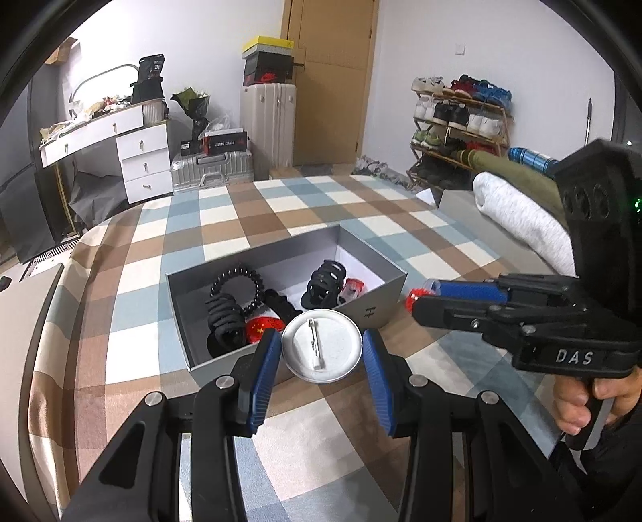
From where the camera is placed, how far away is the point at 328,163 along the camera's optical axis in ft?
7.210

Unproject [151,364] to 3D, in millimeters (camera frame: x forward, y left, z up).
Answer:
(172, 151, -80)

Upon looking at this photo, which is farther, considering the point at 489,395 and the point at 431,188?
the point at 431,188

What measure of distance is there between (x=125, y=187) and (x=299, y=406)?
5.501 feet

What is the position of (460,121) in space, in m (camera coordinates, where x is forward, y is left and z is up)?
(1.045, -0.801, 0.879)

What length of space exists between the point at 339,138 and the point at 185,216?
6.916 feet

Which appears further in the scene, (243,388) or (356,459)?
(356,459)

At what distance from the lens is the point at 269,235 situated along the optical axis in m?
0.350

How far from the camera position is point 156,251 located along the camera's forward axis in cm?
29.9

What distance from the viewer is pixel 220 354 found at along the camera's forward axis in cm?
18.5

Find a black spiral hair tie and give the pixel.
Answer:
(236, 284)

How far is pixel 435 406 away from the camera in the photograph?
0.063 m

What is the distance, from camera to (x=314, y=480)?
0.123 metres

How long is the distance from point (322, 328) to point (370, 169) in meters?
2.031

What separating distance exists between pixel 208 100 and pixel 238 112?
11.77 inches

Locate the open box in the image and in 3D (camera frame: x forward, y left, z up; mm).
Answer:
[385, 298], at (202, -54, -20)

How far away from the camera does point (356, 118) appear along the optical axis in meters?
2.010

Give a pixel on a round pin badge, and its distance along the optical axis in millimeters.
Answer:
[321,347], 122 millimeters

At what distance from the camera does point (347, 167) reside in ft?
7.066

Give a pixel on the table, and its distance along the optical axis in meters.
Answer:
[225,224], 0.366 meters

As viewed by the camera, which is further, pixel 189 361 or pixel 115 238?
pixel 115 238
